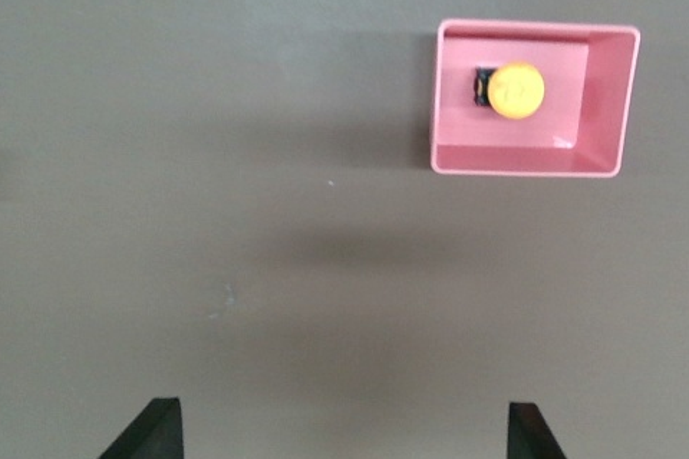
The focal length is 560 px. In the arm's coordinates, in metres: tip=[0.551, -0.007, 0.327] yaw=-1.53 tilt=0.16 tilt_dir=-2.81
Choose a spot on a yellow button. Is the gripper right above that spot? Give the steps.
Yellow button: at (513, 92)
Going straight down, the gripper lands at: (352, 182)
Error right in the picture ≈ 0.113 m
Error up in the picture ≈ 0.079 m
Picture right, in the arm's axes = (cos(yaw), sin(yaw)) = (cos(-1.53), sin(-1.53)) = (0.041, -0.999)
Picture up, in the arm's axes = (-sin(yaw), cos(yaw)) = (0.999, 0.041)
Move = error right × picture right + error up × picture up = 0.113 × (0.041, -0.999) + 0.079 × (0.999, 0.041) = (0.084, -0.110) m
Target = tip + move = (0.551, -0.007) + (0.084, -0.110) = (0.635, -0.117) m
Distance to move = √(0.084² + (-0.110)²) = 0.138 m
Lined up (within 0.02 m)? 0.138 ≥ 0.02, so no
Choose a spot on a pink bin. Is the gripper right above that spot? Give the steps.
Pink bin: at (610, 98)
Going straight down, the gripper lands at: (352, 182)
Error right in the picture ≈ 0.203 m
Error up in the picture ≈ 0.072 m
Picture right, in the arm's axes = (cos(yaw), sin(yaw)) = (cos(-1.53), sin(-1.53)) = (0.041, -0.999)
Picture up, in the arm's axes = (-sin(yaw), cos(yaw)) = (0.999, 0.041)
Move = error right × picture right + error up × picture up = 0.203 × (0.041, -0.999) + 0.072 × (0.999, 0.041) = (0.080, -0.200) m
Target = tip + move = (0.551, -0.007) + (0.080, -0.200) = (0.631, -0.207) m
Distance to move = √(0.080² + (-0.200)²) = 0.215 m
Lined up (within 0.02 m)? 0.215 ≥ 0.02, so no
